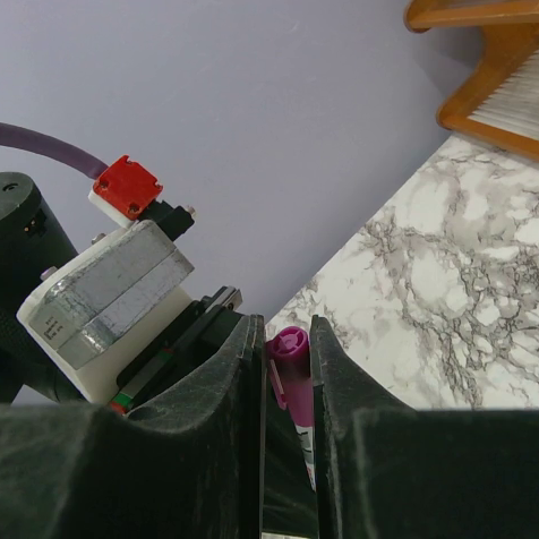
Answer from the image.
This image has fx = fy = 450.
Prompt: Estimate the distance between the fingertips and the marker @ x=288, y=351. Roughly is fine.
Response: It's 1 cm.

